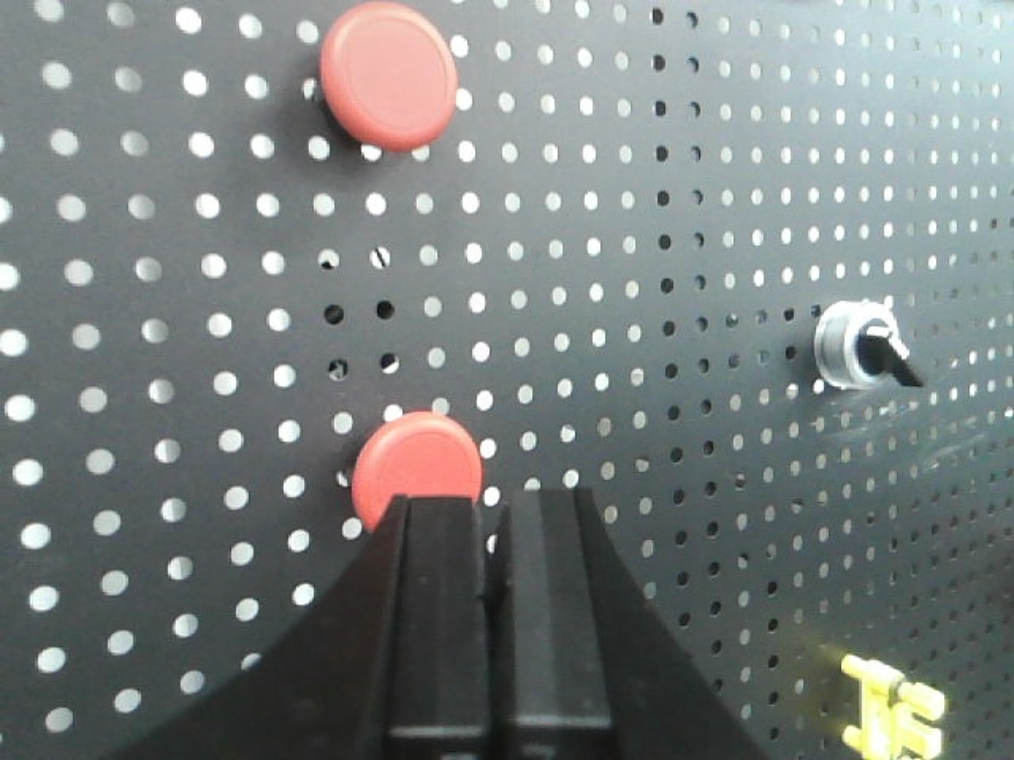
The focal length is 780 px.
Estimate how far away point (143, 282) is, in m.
0.207
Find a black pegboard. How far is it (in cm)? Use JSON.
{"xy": [596, 276], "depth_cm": 27.8}
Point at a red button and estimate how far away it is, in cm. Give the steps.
Position in the image: (388, 75)
Edges: (320, 66), (456, 85)
Size in the image = sqrt((456 - 320)^2 + (85 - 66)^2) = 137 px
Real size: about 3.8 cm
Distance from the camera = focal length * real size / size in the image = 780 * 3.8 / 137 = 21.6 cm
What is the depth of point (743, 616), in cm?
32.4
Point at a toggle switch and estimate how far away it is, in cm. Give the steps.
Position in the image: (861, 349)
Edges: (865, 301), (871, 388)
Size in the image = sqrt((871 - 865)^2 + (388 - 301)^2) = 87 px
Real size: about 3.6 cm
Distance from the camera = focal length * real size / size in the image = 780 * 3.6 / 87 = 32.3 cm
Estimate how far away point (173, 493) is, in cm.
21.3
